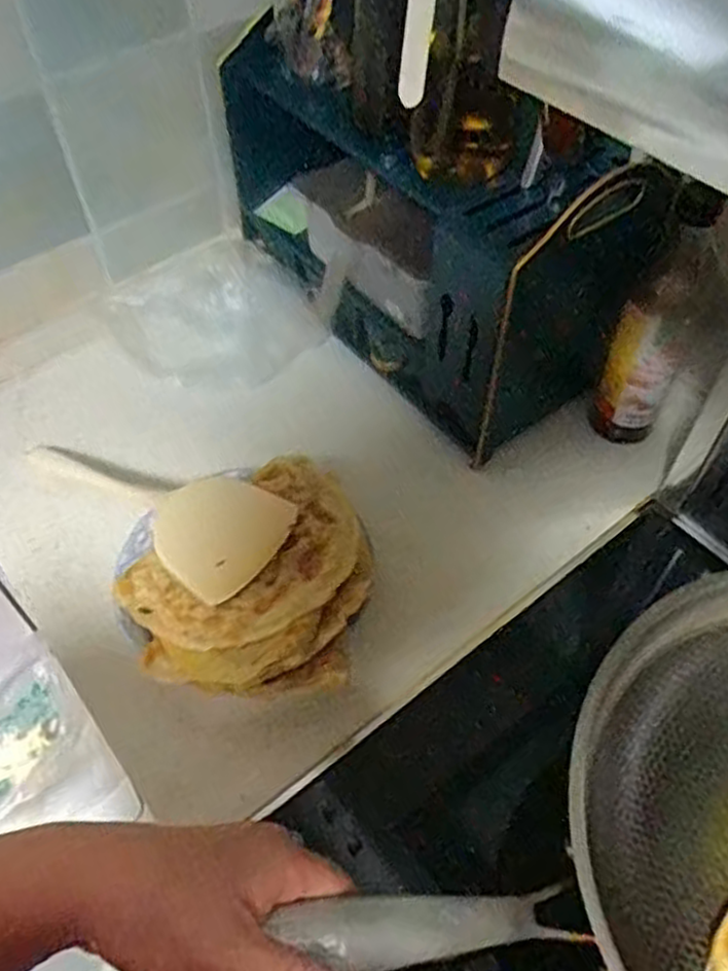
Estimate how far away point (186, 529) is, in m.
0.619
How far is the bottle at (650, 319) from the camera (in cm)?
65.2
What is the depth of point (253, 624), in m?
0.548
